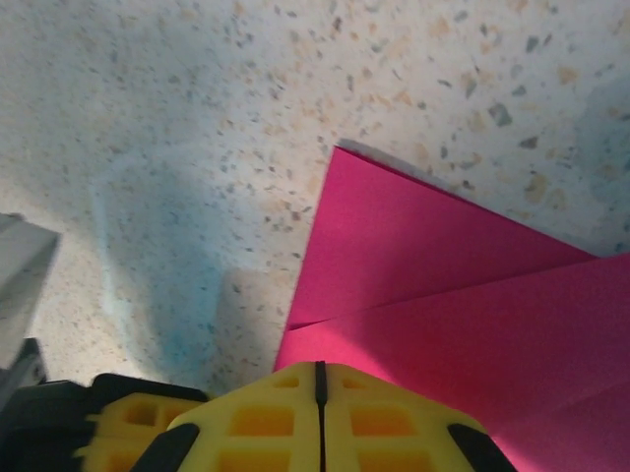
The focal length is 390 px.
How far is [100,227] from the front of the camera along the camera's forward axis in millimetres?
198

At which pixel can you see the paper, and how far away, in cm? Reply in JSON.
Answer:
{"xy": [463, 295], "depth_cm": 8.3}

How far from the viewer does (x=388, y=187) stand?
0.298ft

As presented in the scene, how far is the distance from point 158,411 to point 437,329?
0.10 m

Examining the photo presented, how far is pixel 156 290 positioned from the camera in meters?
0.17

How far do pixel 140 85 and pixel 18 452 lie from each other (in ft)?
0.42

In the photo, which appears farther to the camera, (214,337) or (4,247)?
(214,337)

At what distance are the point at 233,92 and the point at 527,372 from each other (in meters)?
0.11

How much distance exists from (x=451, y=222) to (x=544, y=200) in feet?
0.06

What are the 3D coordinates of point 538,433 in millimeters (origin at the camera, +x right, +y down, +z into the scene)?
(45, 39, 78)

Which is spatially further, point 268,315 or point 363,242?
point 268,315

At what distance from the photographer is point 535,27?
0.07 m

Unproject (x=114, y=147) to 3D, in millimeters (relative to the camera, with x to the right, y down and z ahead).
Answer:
(-91, -41, 172)

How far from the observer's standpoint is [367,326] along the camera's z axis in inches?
3.98

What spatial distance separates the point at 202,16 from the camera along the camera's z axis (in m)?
0.12

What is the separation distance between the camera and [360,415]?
0.228 feet

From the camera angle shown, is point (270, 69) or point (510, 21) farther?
point (270, 69)

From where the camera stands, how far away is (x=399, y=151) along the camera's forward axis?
0.09 metres
